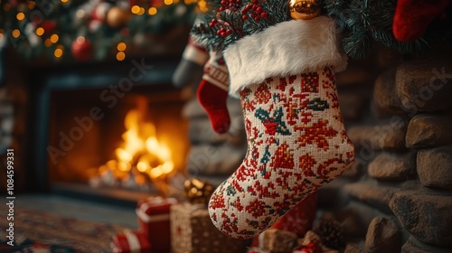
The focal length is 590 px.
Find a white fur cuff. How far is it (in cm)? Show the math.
Pixel: (284, 51)
Edges: (228, 67), (336, 39)
Size in pixels = √((336 − 228)² + (67 − 39)²) = 112 px
True size ≈ 22.7 cm
Distance = focal length × true size / size in pixels = 590 × 22.7 / 112 = 119.6 cm
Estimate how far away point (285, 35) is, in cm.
119.1
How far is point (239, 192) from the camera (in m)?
1.220
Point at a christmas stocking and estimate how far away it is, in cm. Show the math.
Pixel: (283, 123)
Edges: (258, 233), (306, 20)
Size in pixels = √((306 − 258)² + (233 − 20)²) = 218 px
True size ≈ 44.4 cm
Distance = focal length × true size / size in pixels = 590 × 44.4 / 218 = 120.2 cm
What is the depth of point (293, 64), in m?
1.178
